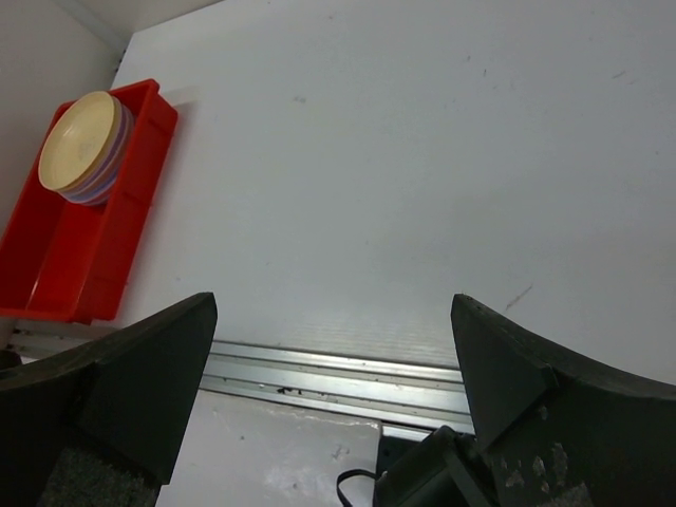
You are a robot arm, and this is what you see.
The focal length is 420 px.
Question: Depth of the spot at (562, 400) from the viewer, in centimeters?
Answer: 7.2cm

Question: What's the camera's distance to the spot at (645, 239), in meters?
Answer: 0.388m

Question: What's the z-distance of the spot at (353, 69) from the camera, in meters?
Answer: 0.631m

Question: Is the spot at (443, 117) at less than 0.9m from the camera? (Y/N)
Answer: Y

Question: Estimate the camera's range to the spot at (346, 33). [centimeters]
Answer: 66.6cm

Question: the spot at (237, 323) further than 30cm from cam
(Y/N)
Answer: Y

